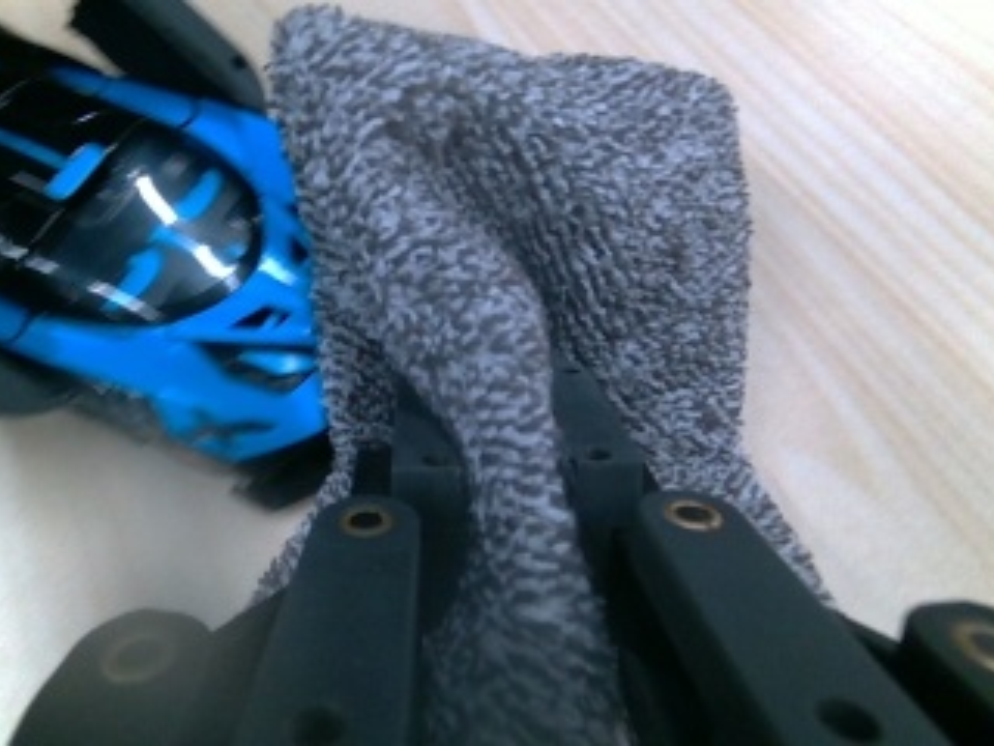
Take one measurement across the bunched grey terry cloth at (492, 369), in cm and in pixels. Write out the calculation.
Real span ~ 6.5 cm
Edges: (328, 402), (746, 320)
Span in the image = sqrt((746 - 328)**2 + (402 - 320)**2) = 426 px
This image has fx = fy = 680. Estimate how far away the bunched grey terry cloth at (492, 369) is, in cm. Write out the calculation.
Depth = focal length * real span / span in the image = 680 * 6.5 / 426 = 10.4 cm
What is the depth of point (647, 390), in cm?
10.1
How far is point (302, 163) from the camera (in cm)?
9.1
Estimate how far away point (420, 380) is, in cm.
8.6
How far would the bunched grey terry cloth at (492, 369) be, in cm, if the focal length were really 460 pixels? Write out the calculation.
Depth = focal length * real span / span in the image = 460 * 6.5 / 426 = 7.0 cm
